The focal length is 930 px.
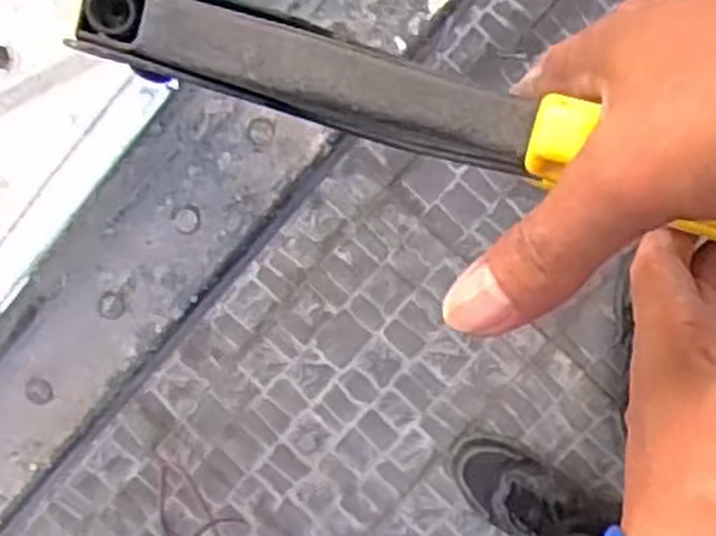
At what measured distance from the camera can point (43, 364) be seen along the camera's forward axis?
0.431 meters

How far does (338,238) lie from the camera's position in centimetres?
131.6

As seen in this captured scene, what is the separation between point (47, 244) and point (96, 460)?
1114mm

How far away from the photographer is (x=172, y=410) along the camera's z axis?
1.377 meters

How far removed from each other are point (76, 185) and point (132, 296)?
0.211 feet

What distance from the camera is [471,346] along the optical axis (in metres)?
1.293

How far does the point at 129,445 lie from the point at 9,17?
1.050 m

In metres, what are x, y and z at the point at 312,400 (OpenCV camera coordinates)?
(-0.062, 0.189, 1.337)

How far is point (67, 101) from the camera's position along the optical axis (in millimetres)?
417

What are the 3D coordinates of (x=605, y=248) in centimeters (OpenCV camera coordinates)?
(5.4, -0.4, 20.0)

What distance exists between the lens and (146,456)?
4.552 ft

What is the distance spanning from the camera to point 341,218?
1311 millimetres

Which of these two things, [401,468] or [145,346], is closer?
[145,346]

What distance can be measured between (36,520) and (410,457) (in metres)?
0.553

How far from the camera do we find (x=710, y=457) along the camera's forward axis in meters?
0.204

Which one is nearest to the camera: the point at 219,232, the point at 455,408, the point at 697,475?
the point at 697,475

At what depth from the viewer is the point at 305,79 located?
25.4 centimetres

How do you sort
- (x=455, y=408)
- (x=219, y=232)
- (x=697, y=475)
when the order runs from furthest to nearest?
(x=455, y=408)
(x=219, y=232)
(x=697, y=475)

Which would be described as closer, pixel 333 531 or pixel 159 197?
pixel 159 197

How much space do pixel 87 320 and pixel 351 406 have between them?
92.7cm

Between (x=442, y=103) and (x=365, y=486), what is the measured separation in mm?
1150

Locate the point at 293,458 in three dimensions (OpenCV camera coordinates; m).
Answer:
(-0.090, 0.272, 1.343)
